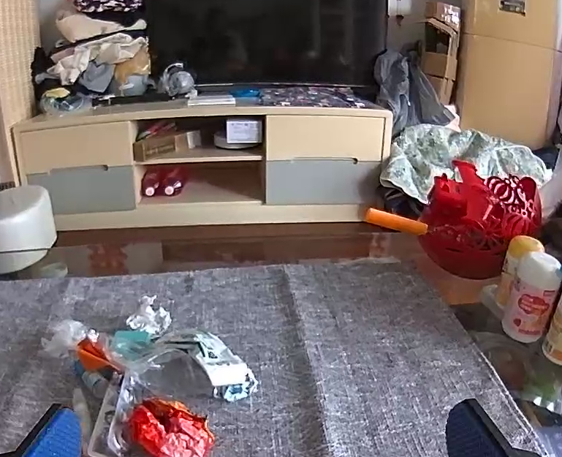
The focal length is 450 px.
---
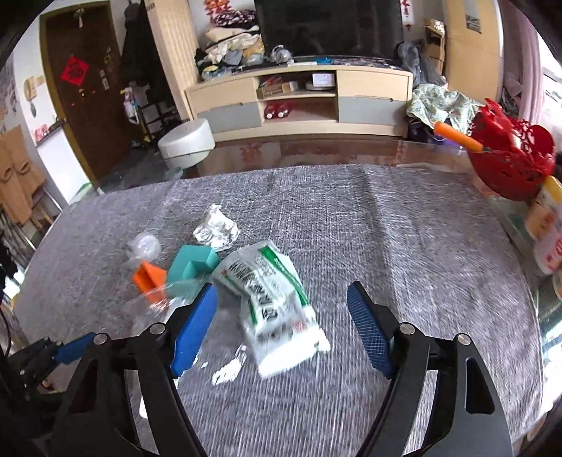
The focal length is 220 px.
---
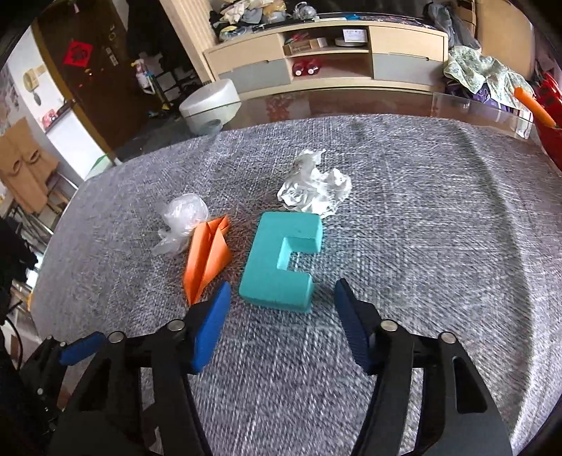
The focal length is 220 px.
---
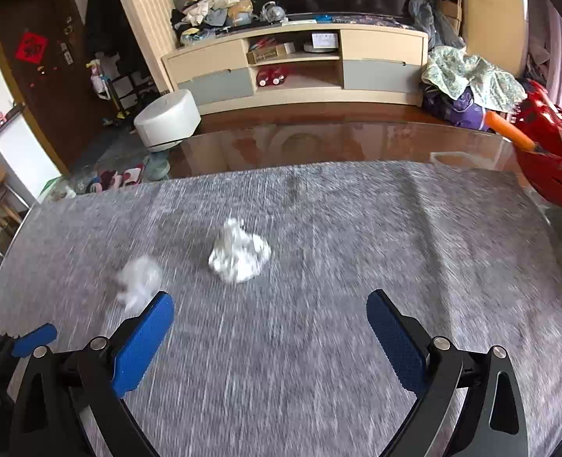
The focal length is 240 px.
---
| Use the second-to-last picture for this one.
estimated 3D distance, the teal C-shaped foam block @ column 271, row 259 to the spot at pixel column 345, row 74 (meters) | 1.384 |
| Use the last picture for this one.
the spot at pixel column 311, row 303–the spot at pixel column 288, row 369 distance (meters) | 0.052 |
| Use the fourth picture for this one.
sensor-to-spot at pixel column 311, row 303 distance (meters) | 0.175 |
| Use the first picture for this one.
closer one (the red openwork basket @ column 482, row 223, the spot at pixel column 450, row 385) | spot at pixel column 450, row 385 |
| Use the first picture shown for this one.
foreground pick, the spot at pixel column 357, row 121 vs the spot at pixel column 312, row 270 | spot at pixel column 312, row 270 |
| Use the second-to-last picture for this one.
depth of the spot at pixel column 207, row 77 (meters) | 1.070 |
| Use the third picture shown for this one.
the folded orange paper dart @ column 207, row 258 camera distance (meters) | 0.146 |
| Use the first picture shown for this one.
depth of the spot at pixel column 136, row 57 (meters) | 1.741 |
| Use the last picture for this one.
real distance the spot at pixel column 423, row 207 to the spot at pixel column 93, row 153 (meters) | 2.096 |
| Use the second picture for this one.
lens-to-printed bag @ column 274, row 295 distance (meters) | 0.143 |
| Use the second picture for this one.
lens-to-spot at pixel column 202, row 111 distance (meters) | 1.253 |
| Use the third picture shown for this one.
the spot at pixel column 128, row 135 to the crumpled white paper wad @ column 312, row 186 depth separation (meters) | 1.435 |
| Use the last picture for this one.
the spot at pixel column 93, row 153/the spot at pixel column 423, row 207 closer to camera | spot at pixel column 423, row 207 |
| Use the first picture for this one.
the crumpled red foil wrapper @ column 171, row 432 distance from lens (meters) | 0.324 |
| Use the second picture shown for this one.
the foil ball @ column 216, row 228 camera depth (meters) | 0.213 |
